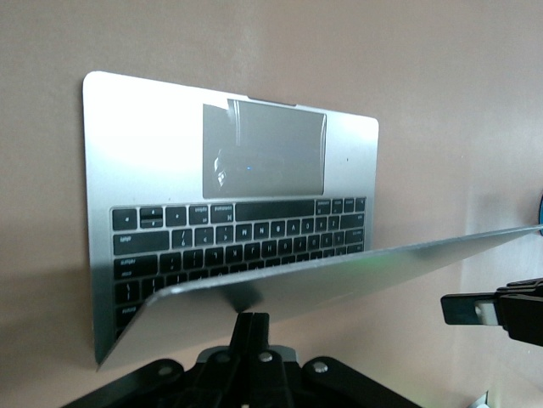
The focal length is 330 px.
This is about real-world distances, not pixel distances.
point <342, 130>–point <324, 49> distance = 84 millimetres
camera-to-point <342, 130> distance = 355 millimetres
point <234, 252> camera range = 295 millimetres
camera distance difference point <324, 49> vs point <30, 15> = 133 millimetres
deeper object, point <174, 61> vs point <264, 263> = point <264, 263>
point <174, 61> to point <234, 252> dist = 164 millimetres
